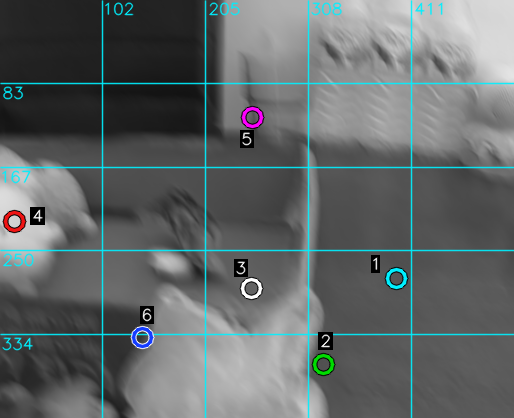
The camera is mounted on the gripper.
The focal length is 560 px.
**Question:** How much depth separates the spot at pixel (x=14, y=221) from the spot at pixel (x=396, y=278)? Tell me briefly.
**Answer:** The spot at pixel (x=396, y=278) sits 0.063 meters further back.

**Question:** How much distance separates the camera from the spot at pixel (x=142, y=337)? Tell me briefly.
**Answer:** That's 0.232 meters.

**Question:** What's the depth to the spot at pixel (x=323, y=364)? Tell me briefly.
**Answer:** Roughly 0.306 meters.

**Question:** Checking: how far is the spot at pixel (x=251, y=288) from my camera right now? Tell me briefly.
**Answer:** That's 0.371 meters.

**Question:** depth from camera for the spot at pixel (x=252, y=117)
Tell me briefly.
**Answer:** Roughly 0.648 meters from the viewpoint.

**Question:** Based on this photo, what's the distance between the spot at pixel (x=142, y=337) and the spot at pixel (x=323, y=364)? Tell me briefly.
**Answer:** roughly 0.119 meters

